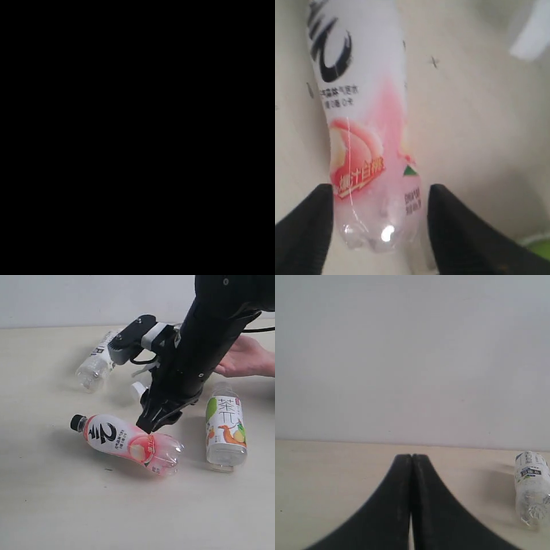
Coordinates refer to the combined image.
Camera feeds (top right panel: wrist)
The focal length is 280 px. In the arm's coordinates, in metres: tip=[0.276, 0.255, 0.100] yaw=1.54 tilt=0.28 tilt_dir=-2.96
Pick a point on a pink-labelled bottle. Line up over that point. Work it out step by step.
Pink-labelled bottle: at (363, 144)
Where the gripper would land: (383, 169)
Offset right in the picture ~ -0.012 m
Offset up in the picture ~ 0.016 m
Picture right, in the arm's axes = (cos(yaw), sin(yaw)) = (cos(1.54), sin(1.54)) = (0.031, 1.000)
Picture up, in the arm's axes = (-sin(yaw), cos(yaw)) = (-1.000, 0.031)
Move = offset right * picture right + offset up * picture up = -0.012 * (0.031, 1.000) + 0.016 * (-1.000, 0.031) = (-0.016, -0.012) m
Target = tip + move = (0.276, 0.255) + (-0.016, -0.012) = (0.260, 0.243) m
Distance to move = sqrt((-0.016)**2 + (-0.012)**2) = 0.02000 m
Already lined up (within 0.02 m)? 0.02000 >= 0.02, so no
